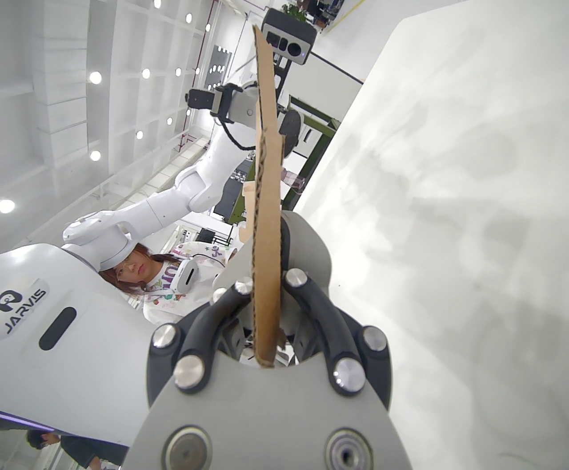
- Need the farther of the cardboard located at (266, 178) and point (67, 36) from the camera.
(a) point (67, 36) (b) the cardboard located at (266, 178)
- a
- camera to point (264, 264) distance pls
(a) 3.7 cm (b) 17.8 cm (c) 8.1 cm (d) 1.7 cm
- c
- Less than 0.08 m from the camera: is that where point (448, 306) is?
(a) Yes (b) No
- b
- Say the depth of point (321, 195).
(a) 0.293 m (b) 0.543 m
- b
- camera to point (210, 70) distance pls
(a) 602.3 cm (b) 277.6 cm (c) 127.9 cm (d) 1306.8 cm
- a
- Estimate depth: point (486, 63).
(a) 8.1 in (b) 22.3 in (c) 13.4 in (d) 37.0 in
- a
